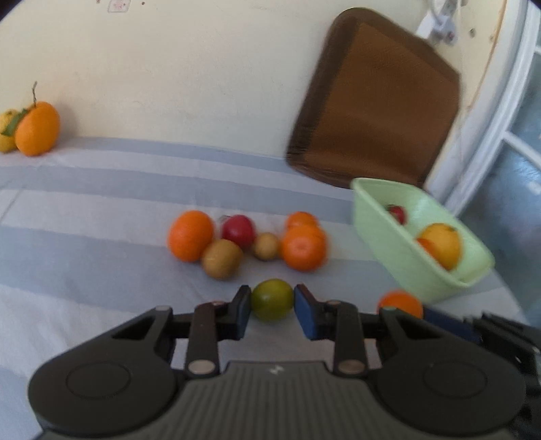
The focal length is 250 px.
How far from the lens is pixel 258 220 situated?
0.245 metres

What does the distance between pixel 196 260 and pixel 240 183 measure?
14.1 centimetres

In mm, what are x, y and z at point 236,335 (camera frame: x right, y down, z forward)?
(-14, 47, 94)

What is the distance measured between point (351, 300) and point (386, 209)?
172 mm

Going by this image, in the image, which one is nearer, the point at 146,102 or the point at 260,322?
the point at 260,322

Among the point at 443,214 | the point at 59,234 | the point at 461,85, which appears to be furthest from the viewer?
the point at 461,85

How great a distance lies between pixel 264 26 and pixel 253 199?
25.9 cm

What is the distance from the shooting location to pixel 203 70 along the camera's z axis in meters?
0.313

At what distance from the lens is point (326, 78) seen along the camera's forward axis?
0.341m

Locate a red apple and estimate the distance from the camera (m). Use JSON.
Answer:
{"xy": [238, 230], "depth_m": 0.191}

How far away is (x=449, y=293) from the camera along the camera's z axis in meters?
0.179

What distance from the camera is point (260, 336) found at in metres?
0.146

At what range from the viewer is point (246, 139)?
1.327 ft

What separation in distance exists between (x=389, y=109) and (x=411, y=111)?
0.198 ft

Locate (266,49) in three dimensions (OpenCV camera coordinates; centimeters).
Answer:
(-0.8, -25.3, 31.3)

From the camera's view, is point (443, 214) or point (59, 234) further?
point (443, 214)

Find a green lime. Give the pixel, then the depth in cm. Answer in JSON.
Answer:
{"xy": [272, 299], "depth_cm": 13.3}

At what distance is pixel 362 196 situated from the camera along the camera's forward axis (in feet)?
0.792

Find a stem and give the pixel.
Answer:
(34, 96)

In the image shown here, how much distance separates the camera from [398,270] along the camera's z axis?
8.65 inches
